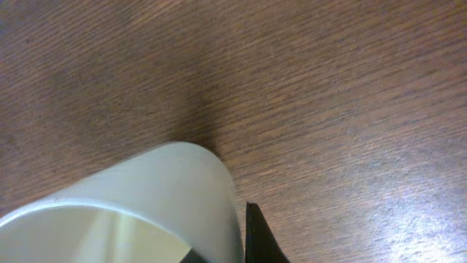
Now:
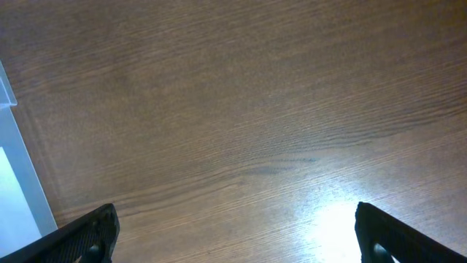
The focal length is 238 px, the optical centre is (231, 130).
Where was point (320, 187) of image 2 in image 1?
out of view
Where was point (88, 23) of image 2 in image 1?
[26, 145]
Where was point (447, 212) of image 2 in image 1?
out of view
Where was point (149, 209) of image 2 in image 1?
out of view
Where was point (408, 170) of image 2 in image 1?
out of view
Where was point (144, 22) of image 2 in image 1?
[106, 140]
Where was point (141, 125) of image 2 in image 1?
out of view
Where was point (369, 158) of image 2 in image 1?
out of view
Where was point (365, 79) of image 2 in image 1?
out of view
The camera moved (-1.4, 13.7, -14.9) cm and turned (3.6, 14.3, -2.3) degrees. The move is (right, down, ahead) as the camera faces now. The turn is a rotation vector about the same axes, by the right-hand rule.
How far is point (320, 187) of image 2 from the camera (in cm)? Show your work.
Same point in image 1: out of view, so can't triangulate
Estimated depth ~ 30.1 cm
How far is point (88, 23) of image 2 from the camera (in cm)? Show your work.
Same point in image 1: (26, 145)
Lens distortion: small
With the camera's turn undone = (26, 145) rotated by (-3.6, -14.3, 2.3) degrees = (-112, 155)
Disparity in x = -112 - 88 = -200 px
Pixels from centre = -112 - 231 = -343 px
Depth = (focal length * move right - pixels from centre * move ahead) / disparity = (238 * (-1.4) - (-343) * (-14.9)) / (-200) = (-333.2 - 5110.7) / (-200) = -5443.9 / (-200) = 27.2 cm
